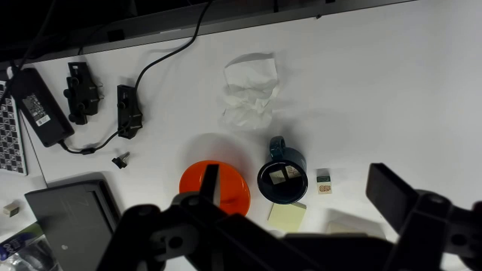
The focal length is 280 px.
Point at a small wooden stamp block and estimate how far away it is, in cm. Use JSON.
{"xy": [324, 188], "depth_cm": 60.8}
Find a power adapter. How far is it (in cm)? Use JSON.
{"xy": [40, 108], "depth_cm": 67.1}
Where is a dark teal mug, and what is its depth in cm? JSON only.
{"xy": [297, 158], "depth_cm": 57.2}
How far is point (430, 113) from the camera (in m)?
0.535
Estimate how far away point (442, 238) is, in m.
0.086
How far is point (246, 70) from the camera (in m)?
0.565
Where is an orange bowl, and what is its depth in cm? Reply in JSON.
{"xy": [238, 180], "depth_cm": 65.1}
